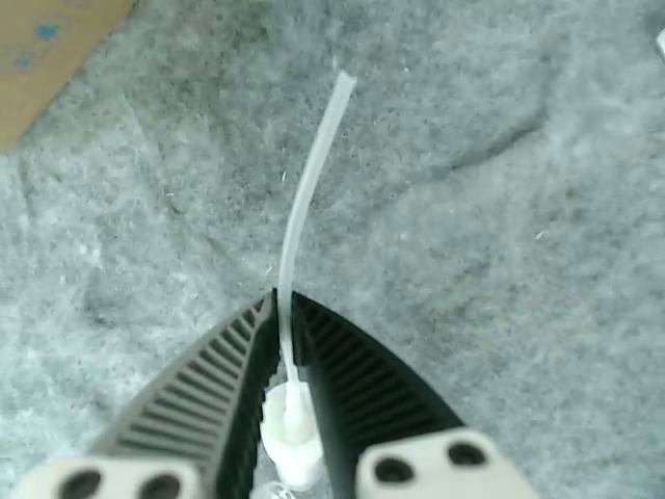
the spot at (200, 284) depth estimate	17 centimeters
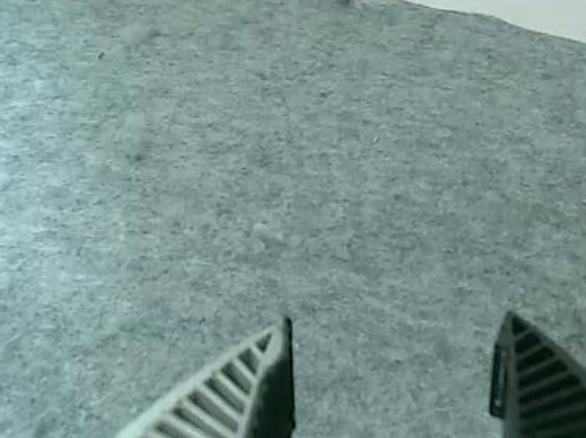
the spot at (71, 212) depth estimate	32 centimeters
